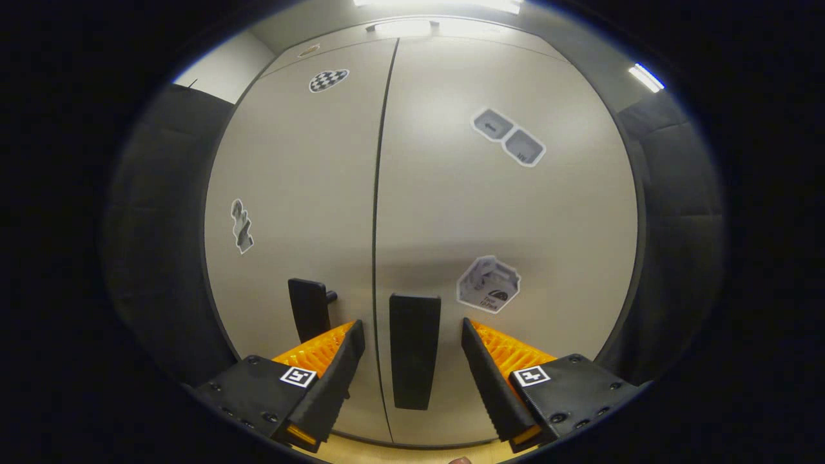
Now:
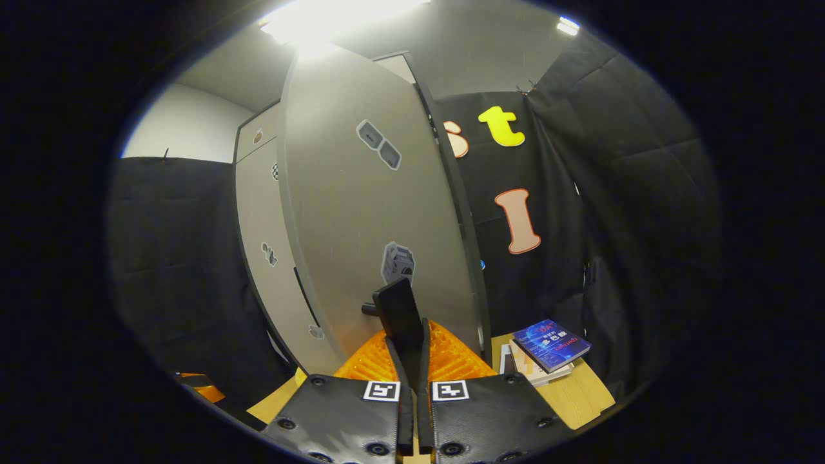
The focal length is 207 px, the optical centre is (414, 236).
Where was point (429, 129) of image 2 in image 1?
[611, 115]
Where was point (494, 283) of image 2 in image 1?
hidden
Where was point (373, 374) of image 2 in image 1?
on the gripper
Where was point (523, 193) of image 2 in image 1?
hidden
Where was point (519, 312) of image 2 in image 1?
hidden
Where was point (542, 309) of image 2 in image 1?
hidden
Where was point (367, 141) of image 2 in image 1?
moved
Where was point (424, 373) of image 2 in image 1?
on the gripper
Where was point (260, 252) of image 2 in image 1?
[227, 217]
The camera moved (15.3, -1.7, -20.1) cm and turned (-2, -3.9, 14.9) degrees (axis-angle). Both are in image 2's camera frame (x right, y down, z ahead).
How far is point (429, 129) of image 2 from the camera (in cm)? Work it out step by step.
Same point in image 1: (611, 115)
Lens distortion: too large to triangulate
Depth: about 28.2 cm
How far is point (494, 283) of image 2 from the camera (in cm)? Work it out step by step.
Same point in image 1: hidden, so can't triangulate
Depth: about 85.2 cm
